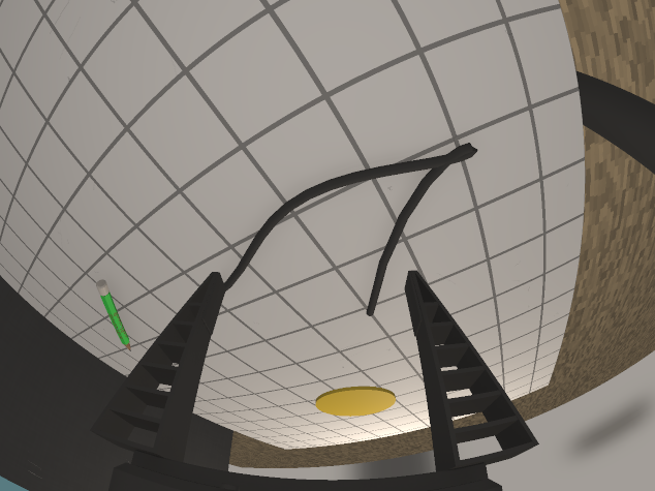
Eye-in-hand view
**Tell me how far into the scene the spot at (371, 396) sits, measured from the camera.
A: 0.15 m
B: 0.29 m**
B: 0.29 m

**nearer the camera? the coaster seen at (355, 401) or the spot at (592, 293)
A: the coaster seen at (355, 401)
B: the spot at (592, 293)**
A: the coaster seen at (355, 401)

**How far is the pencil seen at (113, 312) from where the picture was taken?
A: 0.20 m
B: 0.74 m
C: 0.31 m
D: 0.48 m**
A: 0.20 m

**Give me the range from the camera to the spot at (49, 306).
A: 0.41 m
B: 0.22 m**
B: 0.22 m

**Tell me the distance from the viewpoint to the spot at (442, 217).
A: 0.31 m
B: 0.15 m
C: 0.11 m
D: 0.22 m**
B: 0.15 m

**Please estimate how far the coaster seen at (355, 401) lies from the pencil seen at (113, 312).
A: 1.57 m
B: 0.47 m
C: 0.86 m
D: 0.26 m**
D: 0.26 m

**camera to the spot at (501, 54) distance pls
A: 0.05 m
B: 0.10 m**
B: 0.10 m

